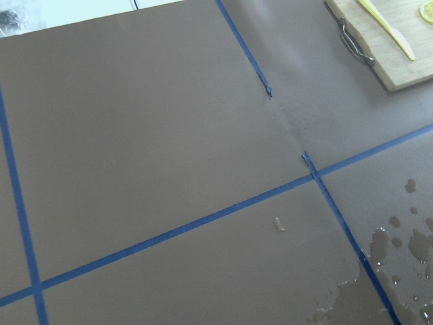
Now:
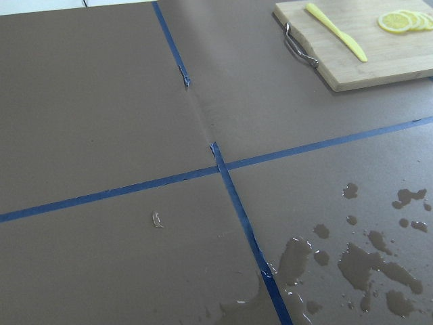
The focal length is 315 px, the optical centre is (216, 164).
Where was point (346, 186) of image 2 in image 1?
[407, 182]
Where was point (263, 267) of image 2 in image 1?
[360, 254]
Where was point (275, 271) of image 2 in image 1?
[368, 256]
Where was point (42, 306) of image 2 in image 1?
[220, 299]
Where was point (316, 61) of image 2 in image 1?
[373, 60]
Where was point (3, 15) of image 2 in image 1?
[73, 19]
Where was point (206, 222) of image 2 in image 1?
[314, 223]
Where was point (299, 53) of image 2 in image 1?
[357, 51]
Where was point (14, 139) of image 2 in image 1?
[144, 164]
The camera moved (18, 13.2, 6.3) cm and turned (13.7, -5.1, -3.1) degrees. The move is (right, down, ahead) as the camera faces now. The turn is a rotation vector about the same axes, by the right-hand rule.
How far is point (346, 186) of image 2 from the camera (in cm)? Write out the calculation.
Match in image 1: (407, 182)
Lens distortion: small
Corrected for the turn = (407, 182) rotated by (-13.7, 5.1, 3.1) degrees = (455, 276)
Parallax in x = 455 - 346 = 109 px
Pixels from centre = 455 - 216 = 239 px
Depth = (focal length * move right - pixels from centre * move ahead) / parallax = (315 * 18 - 239 * 6.3) / 109 = (5670 - 1505.7) / 109 = 4164.3 / 109 = 38.2 cm
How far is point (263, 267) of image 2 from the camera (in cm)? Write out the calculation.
Match in image 1: (360, 254)
Lens distortion: small
Corrected for the turn = (360, 254) rotated by (-13.7, 5.1, 3.1) degrees = (406, 361)
Parallax in x = 406 - 263 = 143 px
Pixels from centre = 406 - 216 = 190 px
Depth = (focal length * move right - pixels from centre * move ahead) / parallax = (315 * 18 - 190 * 6.3) / 143 = (5670 - 1197) / 143 = 4473 / 143 = 31.3 cm
